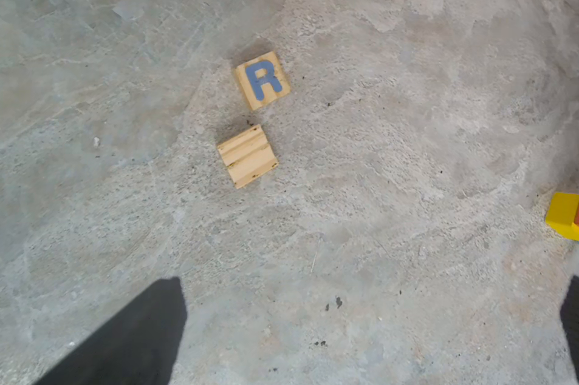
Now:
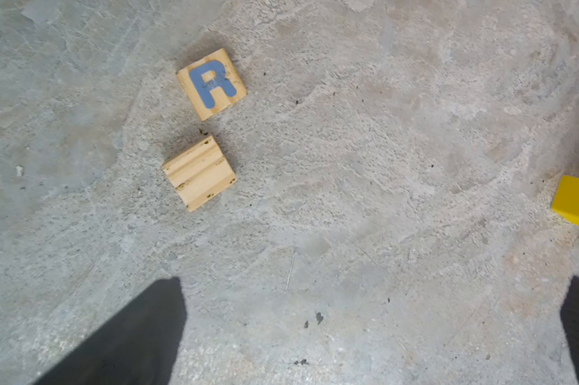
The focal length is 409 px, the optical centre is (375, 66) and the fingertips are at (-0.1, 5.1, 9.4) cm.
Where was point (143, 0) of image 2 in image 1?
[209, 7]
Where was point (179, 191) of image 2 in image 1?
[229, 169]
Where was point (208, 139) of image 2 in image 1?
[256, 127]
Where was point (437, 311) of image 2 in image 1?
[443, 308]
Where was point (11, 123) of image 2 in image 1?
[94, 100]
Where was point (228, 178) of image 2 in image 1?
[271, 162]
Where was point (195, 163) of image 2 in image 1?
[245, 146]
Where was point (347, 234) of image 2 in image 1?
[366, 226]
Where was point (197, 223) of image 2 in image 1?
[239, 202]
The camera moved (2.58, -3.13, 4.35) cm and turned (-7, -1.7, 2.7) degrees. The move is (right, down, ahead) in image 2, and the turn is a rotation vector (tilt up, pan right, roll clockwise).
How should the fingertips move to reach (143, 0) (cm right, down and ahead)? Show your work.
Same point in image 1: (209, 7)
Lens distortion: small
With the camera's turn undone = (209, 7) rotated by (7, 1.7, -2.7) degrees = (215, -36)
Shift in x = 215 - 143 = 72 px
Pixels from centre = 215 - 375 = -160 px
Depth = (focal length * move right - pixels from centre * move ahead) / shift = (409 * 2.58 - (-160) * 4.35) / 72 = (1055.22 - (-696)) / 72 = 1751.22 / 72 = 24.3 cm
Right of the camera = (x - centre x) * depth / focal length = (143 - 375) * 24.3 / 409 = -13.8 cm
Down from the camera = (y - centre y) * depth / focal length = (0 - 66) * 24.3 / 409 = -3.9 cm
From the fingertips = (right, down, depth) - fingertips = (-13.8, -3.9, 24.3) - (-0.1, 5.1, 9.4) = (-13.7, -9.0, 14.9) cm
Between the fingers? no
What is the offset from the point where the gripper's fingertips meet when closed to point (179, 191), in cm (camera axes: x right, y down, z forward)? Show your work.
Same point in image 1: (229, 169)
Lens distortion: small
With the camera's turn undone = (229, 169) rotated by (7, 1.7, -2.7) degrees = (249, 123)
Shift in x = 249 - 179 = 70 px
Pixels from centre = 249 - 375 = -126 px
Depth = (focal length * move right - pixels from centre * move ahead) / shift = (409 * 2.58 - (-126) * 4.35) / 70 = (1055.22 - (-548.1)) / 70 = 1603.32 / 70 = 22.9 cm
Right of the camera ~ -11.0 cm
Down from the camera ~ 6.5 cm
From the fingertips = (right, down, depth) - fingertips = (-11.0, 6.5, 22.9) - (-0.1, 5.1, 9.4) = (-10.9, 1.4, 13.5) cm
Between the fingers? no
